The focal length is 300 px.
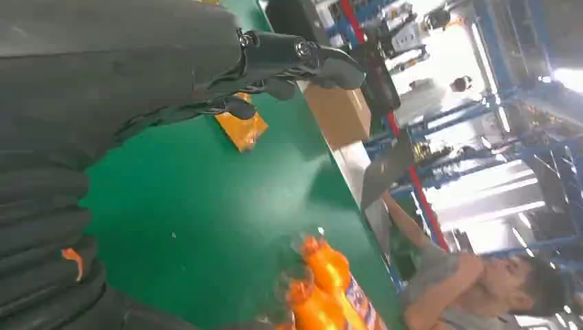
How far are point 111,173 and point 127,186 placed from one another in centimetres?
1.9

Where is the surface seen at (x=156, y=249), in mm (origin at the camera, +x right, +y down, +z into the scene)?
(-130, 81, 290)

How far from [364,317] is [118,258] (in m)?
0.431

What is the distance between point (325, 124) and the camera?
0.920m

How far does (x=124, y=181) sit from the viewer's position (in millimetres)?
289

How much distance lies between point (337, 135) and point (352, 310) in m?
0.544

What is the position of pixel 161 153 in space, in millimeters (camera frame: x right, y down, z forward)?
(-148, -16, 343)

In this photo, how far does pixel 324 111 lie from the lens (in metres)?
0.906

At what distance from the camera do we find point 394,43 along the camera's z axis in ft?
11.309

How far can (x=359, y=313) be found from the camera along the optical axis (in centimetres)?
51.7

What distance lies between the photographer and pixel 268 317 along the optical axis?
376 millimetres

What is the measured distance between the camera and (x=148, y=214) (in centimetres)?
29.9

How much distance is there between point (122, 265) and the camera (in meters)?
0.255

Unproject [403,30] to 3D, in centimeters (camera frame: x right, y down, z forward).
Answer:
(129.4, -155.7, 336.6)

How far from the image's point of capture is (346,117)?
899mm

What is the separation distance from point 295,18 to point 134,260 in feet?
2.660
